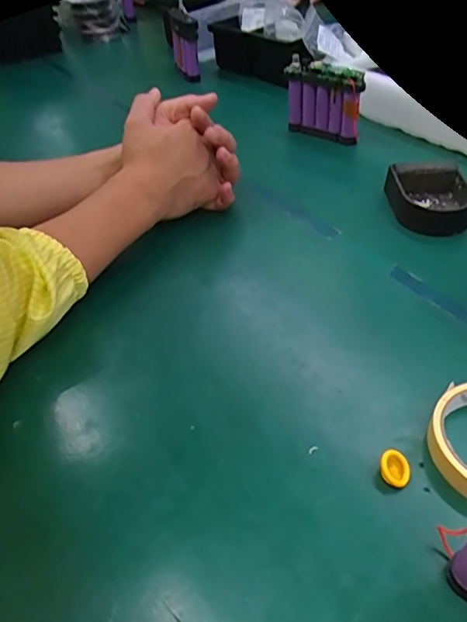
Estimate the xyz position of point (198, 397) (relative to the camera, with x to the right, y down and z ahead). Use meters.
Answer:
(-0.027, 0.066, 0.369)

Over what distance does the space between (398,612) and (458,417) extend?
0.142 meters

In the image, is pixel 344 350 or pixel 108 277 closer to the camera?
pixel 344 350

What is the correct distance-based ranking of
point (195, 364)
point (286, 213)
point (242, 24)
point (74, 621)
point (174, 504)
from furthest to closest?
point (242, 24)
point (286, 213)
point (195, 364)
point (174, 504)
point (74, 621)

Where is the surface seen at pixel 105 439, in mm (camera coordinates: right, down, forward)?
(-91, 91, 344)

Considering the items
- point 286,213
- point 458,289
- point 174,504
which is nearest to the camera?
point 174,504

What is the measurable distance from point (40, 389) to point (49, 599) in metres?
0.152

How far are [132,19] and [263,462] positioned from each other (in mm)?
1294

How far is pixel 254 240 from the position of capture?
0.509 m

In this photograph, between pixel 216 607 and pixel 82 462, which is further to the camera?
pixel 82 462

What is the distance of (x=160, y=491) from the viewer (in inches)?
12.27

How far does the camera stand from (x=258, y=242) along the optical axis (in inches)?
19.84

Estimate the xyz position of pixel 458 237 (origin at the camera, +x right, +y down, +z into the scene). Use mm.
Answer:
(234, -76, 502)

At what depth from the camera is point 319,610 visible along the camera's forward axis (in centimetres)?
25.9

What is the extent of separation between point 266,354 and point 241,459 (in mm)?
97

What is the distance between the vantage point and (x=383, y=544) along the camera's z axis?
284 millimetres

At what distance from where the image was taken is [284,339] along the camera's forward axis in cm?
40.5

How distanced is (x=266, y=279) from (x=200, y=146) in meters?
0.167

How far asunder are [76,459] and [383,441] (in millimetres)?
211

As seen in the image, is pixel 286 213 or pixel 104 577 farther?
pixel 286 213

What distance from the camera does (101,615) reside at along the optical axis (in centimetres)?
26.2

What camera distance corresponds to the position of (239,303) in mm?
438

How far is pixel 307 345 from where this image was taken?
0.401 meters
